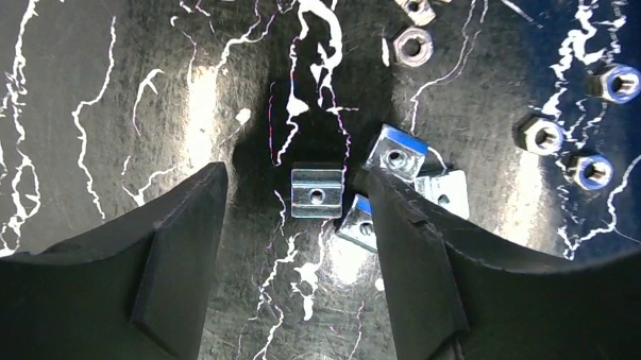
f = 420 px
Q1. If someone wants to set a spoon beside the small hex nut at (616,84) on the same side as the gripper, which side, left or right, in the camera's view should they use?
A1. Left

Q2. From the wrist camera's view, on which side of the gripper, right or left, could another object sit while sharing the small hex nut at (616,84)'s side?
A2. Right

